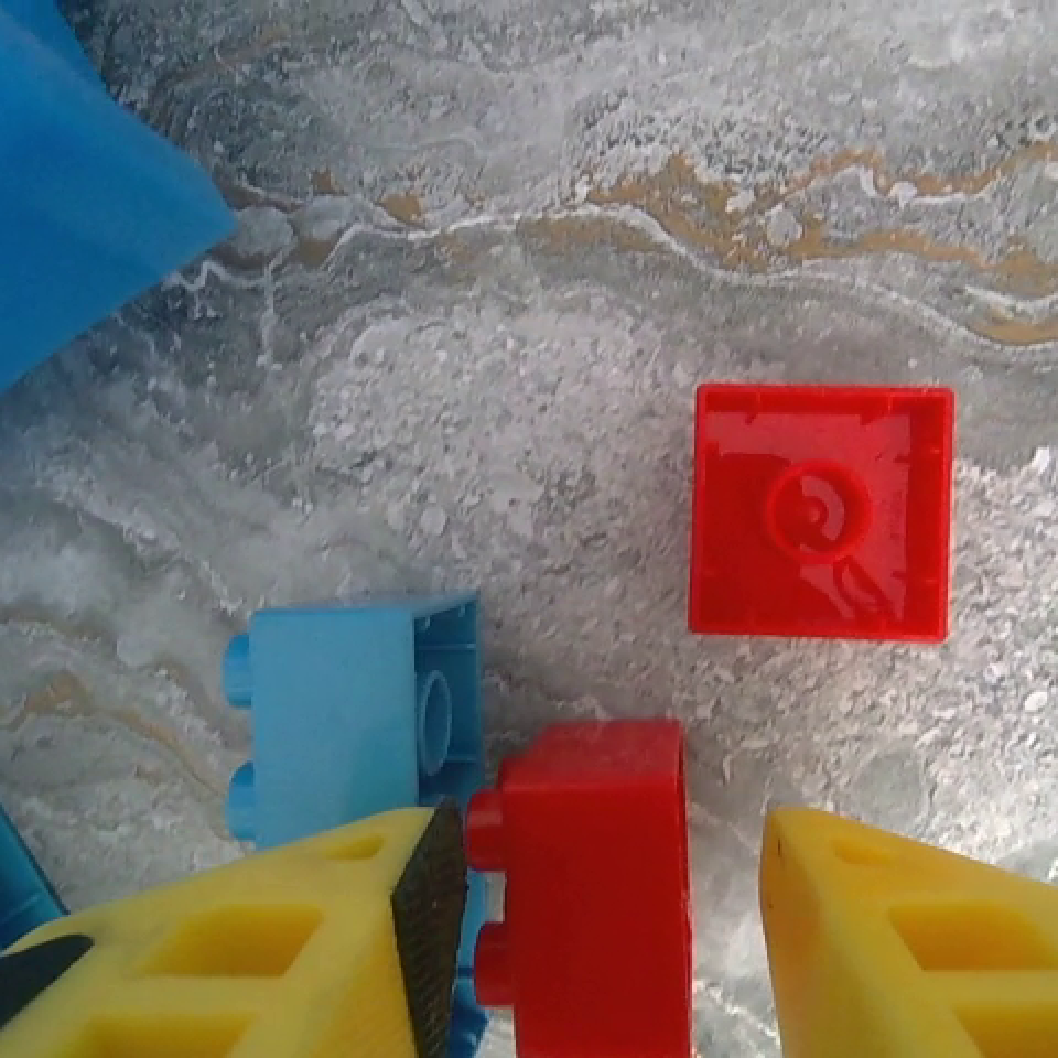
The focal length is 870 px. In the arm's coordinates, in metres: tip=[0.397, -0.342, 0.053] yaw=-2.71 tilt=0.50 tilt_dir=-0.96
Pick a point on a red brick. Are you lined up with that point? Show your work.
Red brick: pixel (585, 871)
Spot straight below the gripper: (604, 855)
Error right in the picture: about -0.002 m
Error up in the picture: about -0.001 m
Picture right, in the arm's axes = (cos(yaw), sin(yaw)) = (cos(-2.71), sin(-2.71)) = (-0.908, -0.418)
Picture up, in the arm's axes = (-sin(yaw), cos(yaw)) = (0.418, -0.908)
Move = error right * picture right + error up * picture up = -0.002 * (-0.908, -0.418) + (-0.001) * (0.418, -0.908) = (0.001, 0.002) m
Goal = tip + move = (0.397, -0.342) + (0.001, 0.002) = (0.398, -0.340) m
Distance to move = sqrt(0.001^2 + 0.002^2) = 0.002 m
Lined up (within 0.02 m)? 0.002 < 0.02, so yes
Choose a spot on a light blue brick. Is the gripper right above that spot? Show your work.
Light blue brick: pixel (344, 717)
Spot straight below the gripper: (604, 855)
Error right in the picture: about -0.029 m
Error up in the picture: about 0.014 m
Picture right, in the arm's axes = (cos(yaw), sin(yaw)) = (cos(-2.71), sin(-2.71)) = (-0.908, -0.418)
Picture up, in the arm's axes = (-sin(yaw), cos(yaw)) = (0.418, -0.908)
Move = error right * picture right + error up * picture up = -0.029 * (-0.908, -0.418) + 0.014 * (0.418, -0.908) = (0.032, -0.001) m
Goal = tip + move = (0.397, -0.342) + (0.032, -0.001) = (0.429, -0.343) m
Distance to move = sqrt(0.032^2 + (-0.001)^2) = 0.032 m
Lined up (within 0.02 m)? 0.032 >= 0.02, so no
